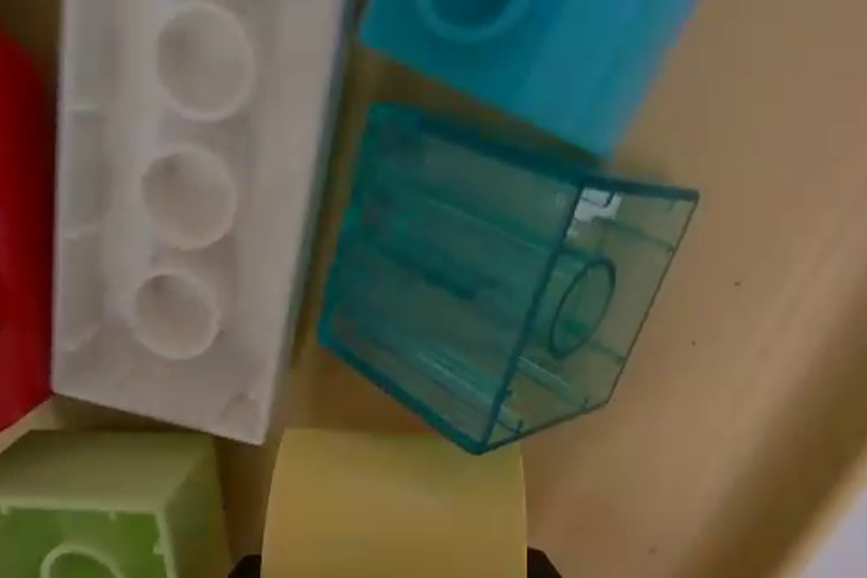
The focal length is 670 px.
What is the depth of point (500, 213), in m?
0.073
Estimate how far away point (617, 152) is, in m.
0.088
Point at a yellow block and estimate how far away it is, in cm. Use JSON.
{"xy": [393, 526], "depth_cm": 7.9}
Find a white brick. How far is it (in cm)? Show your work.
Pixel: (181, 177)
Edge pixels: (59, 183), (318, 191)
Span in the image = sqrt((318 - 59)**2 + (191 - 183)**2) = 259 px
True span ~ 3.4 cm
Distance from the camera = focal length * true span / span in the image = 670 * 3.4 / 259 = 8.8 cm
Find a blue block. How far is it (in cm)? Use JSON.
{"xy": [541, 16], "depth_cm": 5.7}
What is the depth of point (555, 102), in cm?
6.1
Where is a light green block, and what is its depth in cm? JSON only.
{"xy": [99, 560], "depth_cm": 9.4}
